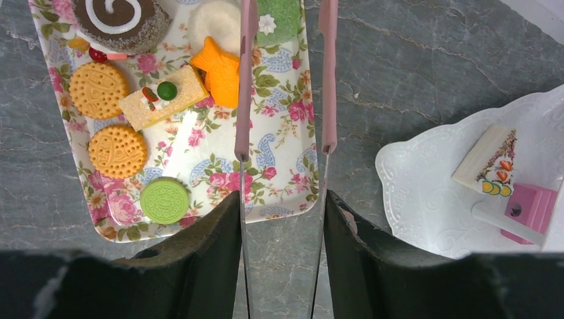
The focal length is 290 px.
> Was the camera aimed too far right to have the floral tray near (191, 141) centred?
Yes.
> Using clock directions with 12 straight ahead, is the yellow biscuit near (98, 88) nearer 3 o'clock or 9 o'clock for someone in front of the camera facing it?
3 o'clock.
